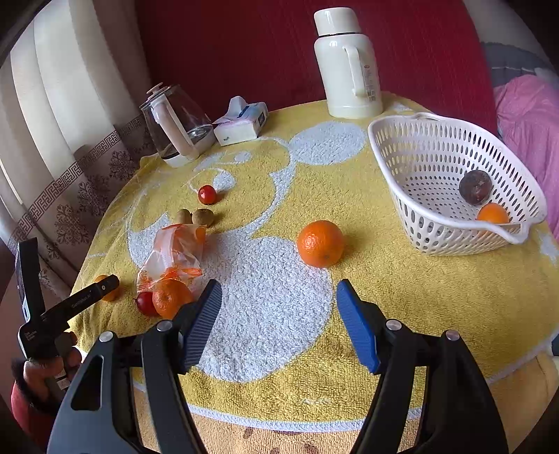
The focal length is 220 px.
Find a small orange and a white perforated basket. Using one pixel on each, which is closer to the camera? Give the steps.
Small orange: pixel (321, 240), depth ≈ 16.0 cm
White perforated basket: pixel (423, 156), depth ≈ 19.9 cm
Depths: 16.0 < 19.9
Answer: small orange
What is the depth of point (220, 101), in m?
0.871
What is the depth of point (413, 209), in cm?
10.4
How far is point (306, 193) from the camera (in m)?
0.254
